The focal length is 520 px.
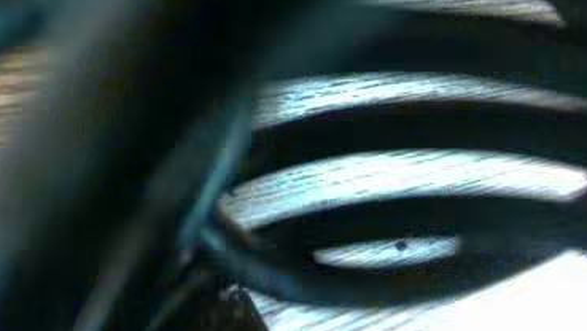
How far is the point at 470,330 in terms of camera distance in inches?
7.58

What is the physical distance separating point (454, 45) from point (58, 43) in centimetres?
7.3

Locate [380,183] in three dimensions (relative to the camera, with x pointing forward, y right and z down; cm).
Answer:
(12.8, 2.0, 0.4)

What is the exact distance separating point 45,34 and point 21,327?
0.150 feet

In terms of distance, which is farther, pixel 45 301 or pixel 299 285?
pixel 299 285

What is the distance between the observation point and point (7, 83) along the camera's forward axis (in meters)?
0.075

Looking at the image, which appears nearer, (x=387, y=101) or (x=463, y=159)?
(x=387, y=101)

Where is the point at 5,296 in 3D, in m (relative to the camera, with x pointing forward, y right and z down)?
(0.075, -0.044, 0.020)

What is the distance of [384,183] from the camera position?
0.129 meters

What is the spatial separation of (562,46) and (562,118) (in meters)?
0.018

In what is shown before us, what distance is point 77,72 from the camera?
74mm

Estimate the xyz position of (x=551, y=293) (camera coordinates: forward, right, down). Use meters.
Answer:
(0.217, 0.099, 0.049)

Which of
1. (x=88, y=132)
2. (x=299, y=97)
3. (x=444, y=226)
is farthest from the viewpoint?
(x=444, y=226)

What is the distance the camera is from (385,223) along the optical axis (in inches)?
4.81

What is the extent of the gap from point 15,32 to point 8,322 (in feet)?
0.146

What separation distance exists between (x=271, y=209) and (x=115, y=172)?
0.143ft

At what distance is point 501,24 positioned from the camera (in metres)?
0.105

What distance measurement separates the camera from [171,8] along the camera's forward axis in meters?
0.073

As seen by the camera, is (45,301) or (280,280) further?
(280,280)

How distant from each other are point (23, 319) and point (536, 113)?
4.34 inches

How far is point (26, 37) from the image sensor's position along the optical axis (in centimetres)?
7.2

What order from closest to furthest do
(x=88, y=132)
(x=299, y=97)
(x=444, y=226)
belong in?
(x=88, y=132) → (x=299, y=97) → (x=444, y=226)

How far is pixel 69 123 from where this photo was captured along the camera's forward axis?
0.245 feet
